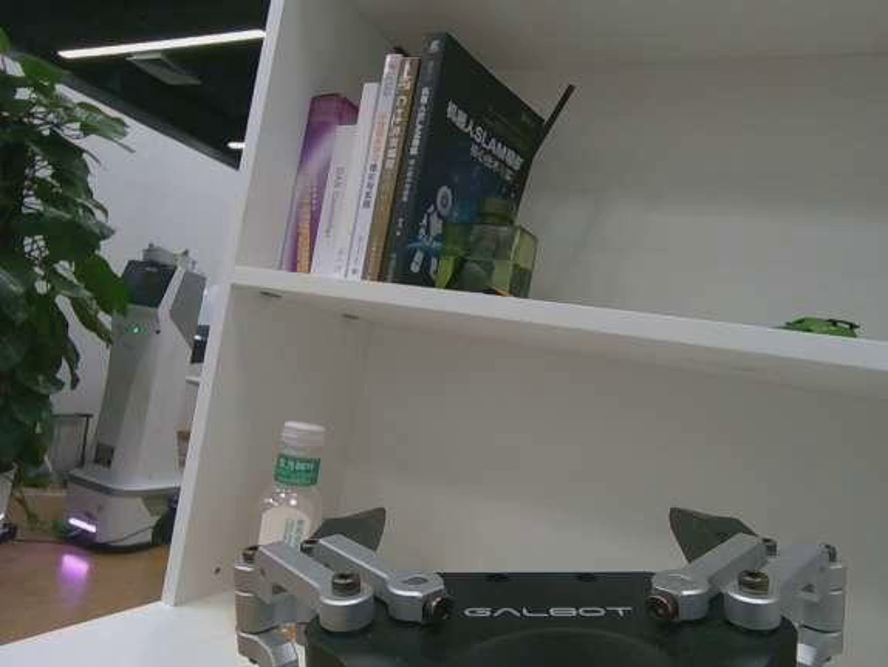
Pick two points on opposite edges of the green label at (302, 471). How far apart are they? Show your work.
Actual size ~ 3.8 cm
Endpoints: (276, 468), (317, 473)
Size in pixels = sqrt((317 - 276)**2 + (473 - 468)**2) = 41 px
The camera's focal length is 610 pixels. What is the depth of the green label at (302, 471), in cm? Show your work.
Distance = focal length * actual size / size in pixels = 610 * 3.8 / 41 = 56.5 cm
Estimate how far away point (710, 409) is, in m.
0.639
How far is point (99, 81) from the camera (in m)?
5.736
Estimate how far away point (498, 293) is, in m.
0.604
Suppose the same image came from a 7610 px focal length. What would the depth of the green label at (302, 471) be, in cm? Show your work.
Distance = focal length * actual size / size in pixels = 7610 * 3.8 / 41 = 705.3 cm
